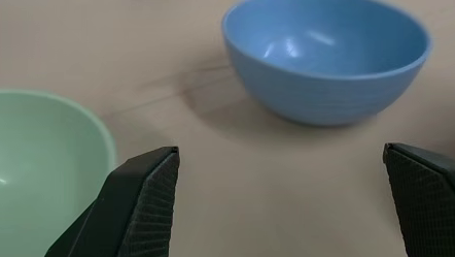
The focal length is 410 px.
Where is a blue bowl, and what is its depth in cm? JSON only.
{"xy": [327, 54], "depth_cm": 31.6}
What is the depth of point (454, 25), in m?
0.40
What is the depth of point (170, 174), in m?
0.10
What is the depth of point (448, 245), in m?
0.07
